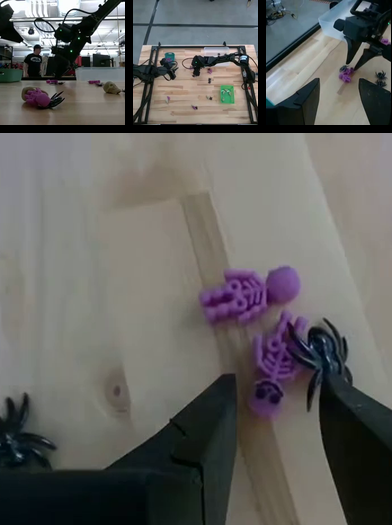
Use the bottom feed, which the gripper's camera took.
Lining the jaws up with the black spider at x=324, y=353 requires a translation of 1.3 centimetres to the right and 0.7 centimetres up.
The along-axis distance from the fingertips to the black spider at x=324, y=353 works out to 1.4 centimetres.
